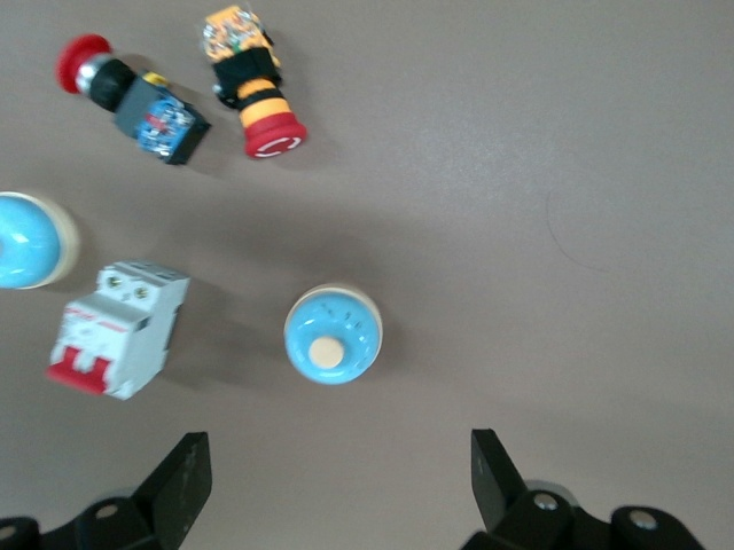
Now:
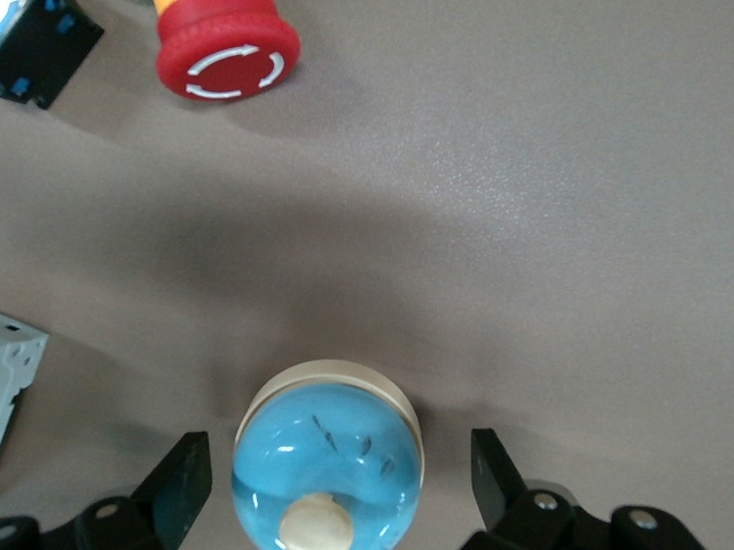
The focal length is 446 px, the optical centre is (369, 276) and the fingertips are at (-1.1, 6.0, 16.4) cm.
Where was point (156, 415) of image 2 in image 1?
[246, 318]
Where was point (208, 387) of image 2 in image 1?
[271, 303]
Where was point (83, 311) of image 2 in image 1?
[206, 265]
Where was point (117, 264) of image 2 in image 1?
[223, 240]
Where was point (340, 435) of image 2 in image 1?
[335, 311]
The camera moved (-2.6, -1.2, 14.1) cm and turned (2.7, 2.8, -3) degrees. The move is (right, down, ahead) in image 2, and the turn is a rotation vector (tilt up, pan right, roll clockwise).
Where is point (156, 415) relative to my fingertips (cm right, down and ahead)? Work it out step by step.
Match in image 1: (246, 318)
Lens distortion: small
Without the rotation = (246, 318) rotated by (-2.7, -2.8, 3) degrees = (219, 333)
Shift in y = 333 - 415 = -82 px
Pixels from centre = 333 - 276 = 57 px
Depth = (focal length * move down - pixels from centre * move ahead) / shift = (446 * (-1.2) - 57 * 14.1) / (-82) = (-535.2 - 803.7) / (-82) = -1338.9 / (-82) = 16.3 cm
Right of the camera = (x - centre x) * depth / focal length = (156 - 369) * 16.3 / 446 = -7.8 cm
Down from the camera = (y - centre y) * depth / focal length = (415 - 276) * 16.3 / 446 = 5.1 cm
From the fingertips = (right, down, depth) - fingertips = (-7.8, 5.1, 16.3) - (-1.1, 6.0, 16.4) = (-6.7, -0.9, -0.1) cm
Is that point where the fingertips would close? no
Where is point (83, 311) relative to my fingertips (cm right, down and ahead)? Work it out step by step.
Match in image 1: (206, 265)
Lens distortion: small
Without the rotation = (206, 265) rotated by (-2.7, -2.8, 3) degrees = (181, 277)
Shift in x = 181 - 83 = 98 px
Pixels from centre = 181 - 369 = -188 px
Depth = (focal length * move right - pixels from centre * move ahead) / shift = (446 * (-2.6) - (-188) * 14.1) / 98 = (-1159.6 - (-2650.8)) / 98 = 1491.2 / 98 = 15.2 cm
Right of the camera: about -9.9 cm
Down from the camera: about 1.2 cm
From the fingertips = (right, down, depth) - fingertips = (-9.9, 1.2, 15.2) - (-1.1, 6.0, 16.4) = (-8.8, -4.8, -1.2) cm
Is that point where the fingertips would close? no
